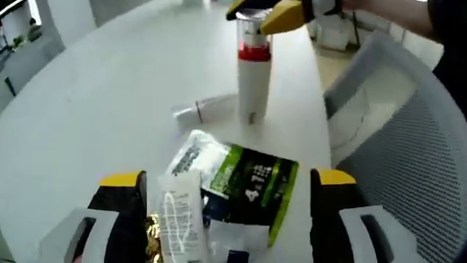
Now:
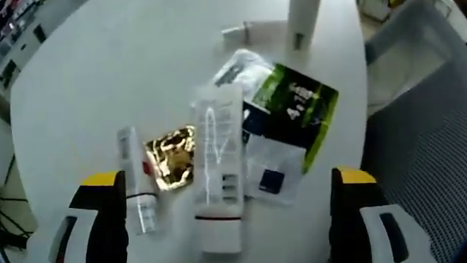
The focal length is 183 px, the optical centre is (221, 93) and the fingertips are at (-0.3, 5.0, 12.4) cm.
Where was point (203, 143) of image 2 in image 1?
[166, 233]
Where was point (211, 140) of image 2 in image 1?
[173, 230]
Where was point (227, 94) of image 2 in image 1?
[184, 184]
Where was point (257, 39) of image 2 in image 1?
[211, 118]
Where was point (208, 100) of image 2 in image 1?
[166, 191]
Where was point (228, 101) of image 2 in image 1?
[185, 193]
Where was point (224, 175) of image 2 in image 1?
[190, 261]
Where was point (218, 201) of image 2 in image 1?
out of view
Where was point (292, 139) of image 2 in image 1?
[253, 219]
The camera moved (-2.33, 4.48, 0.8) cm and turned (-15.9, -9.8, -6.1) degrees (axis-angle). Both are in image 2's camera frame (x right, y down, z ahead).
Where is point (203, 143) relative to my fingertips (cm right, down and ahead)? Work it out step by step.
In image 1: (166, 233)
Lens distortion: too large to triangulate
Depth ≈ 17.4 cm
Right of the camera = (x - centre x) · depth / focal length = (203 - 221) · 17.4 / 183 = -1.7 cm
Down from the camera = (y - centre y) · depth / focal length = (143 - 93) · 17.4 / 183 = 4.8 cm
Offset = (right, down, depth) - fingertips = (-1.7, 4.8, 17.4) - (-0.3, 5.0, 12.4) = (-1.4, -0.2, 5.0) cm
Between the fingers? no
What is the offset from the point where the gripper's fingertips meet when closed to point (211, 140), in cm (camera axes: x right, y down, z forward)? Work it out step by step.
In image 1: (173, 230)
Lens distortion: too large to triangulate
Depth ≈ 17.4 cm
Right of the camera = (x - centre x) · depth / focal length = (211 - 221) · 17.4 / 183 = -1.0 cm
Down from the camera = (y - centre y) · depth / focal length = (140 - 93) · 17.4 / 183 = 4.5 cm
Offset = (right, down, depth) - fingertips = (-1.0, 4.5, 17.4) - (-0.3, 5.0, 12.4) = (-0.7, -0.5, 5.0) cm
Between the fingers? no
